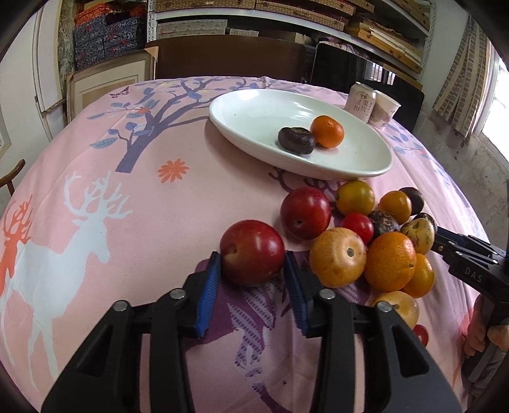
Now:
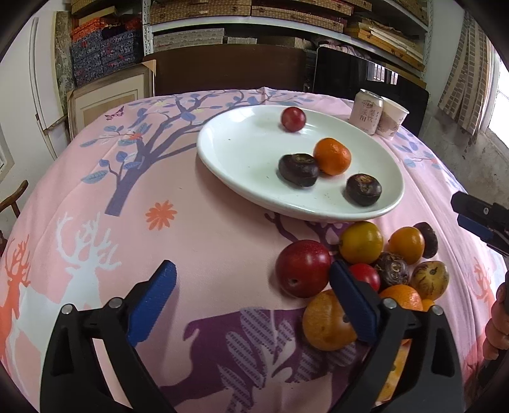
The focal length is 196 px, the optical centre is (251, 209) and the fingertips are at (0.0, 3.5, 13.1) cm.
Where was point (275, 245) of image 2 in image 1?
[280, 197]
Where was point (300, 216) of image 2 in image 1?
[301, 170]
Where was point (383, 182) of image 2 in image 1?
[373, 155]
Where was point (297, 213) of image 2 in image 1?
[300, 166]
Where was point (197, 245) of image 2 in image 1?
[208, 194]
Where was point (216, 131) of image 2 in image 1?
[226, 104]
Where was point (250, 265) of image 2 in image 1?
[258, 212]
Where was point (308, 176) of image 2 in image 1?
[307, 144]
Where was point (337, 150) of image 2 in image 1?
[332, 125]
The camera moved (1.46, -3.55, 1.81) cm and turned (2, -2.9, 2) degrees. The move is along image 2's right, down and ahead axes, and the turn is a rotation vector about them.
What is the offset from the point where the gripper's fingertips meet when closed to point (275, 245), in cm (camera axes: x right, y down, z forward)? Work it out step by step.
In image 1: (280, 197)
Lens distortion: small
With the camera's turn undone = (280, 197) rotated by (-2, 2.9, -2) degrees = (290, 203)
Parallax in y = 203 − 245 = -42 px
Pixels from centre = 203 − 209 = -6 px
Depth = (focal length × move down − pixels from centre × move ahead) ÷ parallax = (196 × (-3.55) − (-6) × 1.81) ÷ (-42) = (-695.8 − (-10.86)) ÷ (-42) = -684.94 ÷ (-42) = 16.3 cm
Right of the camera = (x − centre x) × depth ÷ focal length = (275 − 251) × 16.3 ÷ 196 = 2.0 cm
Down from the camera = (y − centre y) × depth ÷ focal length = (245 − 209) × 16.3 ÷ 196 = 3.0 cm
Offset = (right, down, depth) − fingertips = (2.0, 3.0, 16.3) − (0.0, 3.5, 13.1) = (2.0, -0.5, 3.2) cm
Would closing now pinch that exact spot? no
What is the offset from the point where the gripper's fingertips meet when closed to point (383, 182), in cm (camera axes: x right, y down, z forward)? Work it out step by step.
In image 1: (373, 155)
Lens distortion: too large to triangulate
Depth by eye ≈ 20.3 cm
Right of the camera ≈ 16.5 cm
Down from the camera ≈ -3.4 cm
Offset = (right, down, depth) − fingertips = (16.5, -3.4, 20.3) − (0.0, 3.5, 13.1) = (16.5, -6.9, 7.2) cm
Would closing now pinch that exact spot? no
